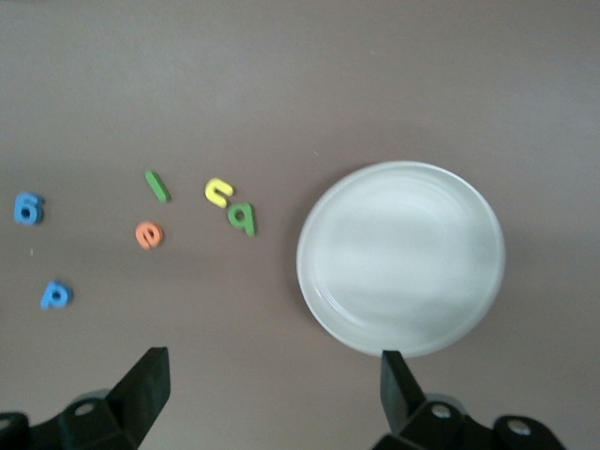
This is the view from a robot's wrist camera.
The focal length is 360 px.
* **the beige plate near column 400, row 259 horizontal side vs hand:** right
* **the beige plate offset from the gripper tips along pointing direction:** 21.0 cm
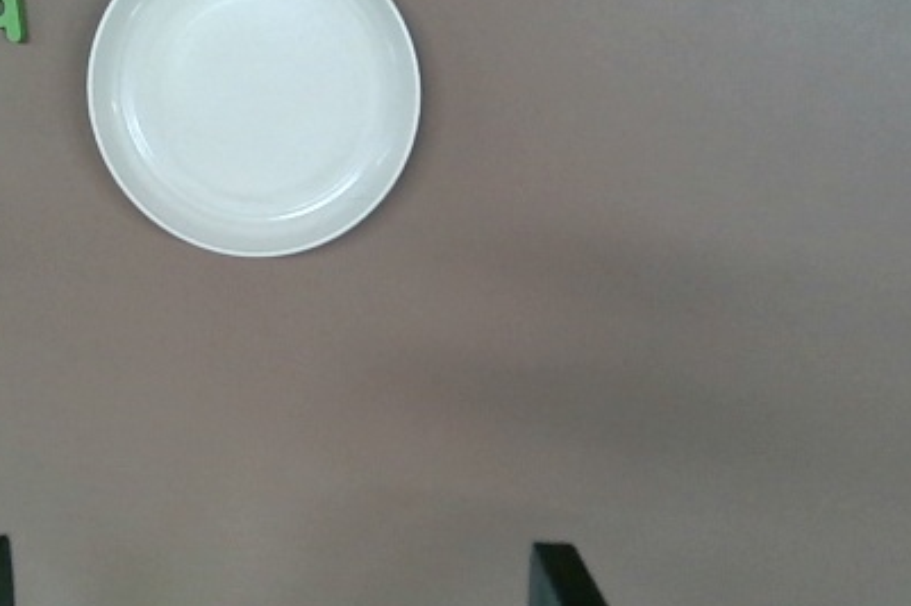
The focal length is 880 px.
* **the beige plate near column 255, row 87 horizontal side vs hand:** left
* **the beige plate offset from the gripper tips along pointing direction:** 39.8 cm
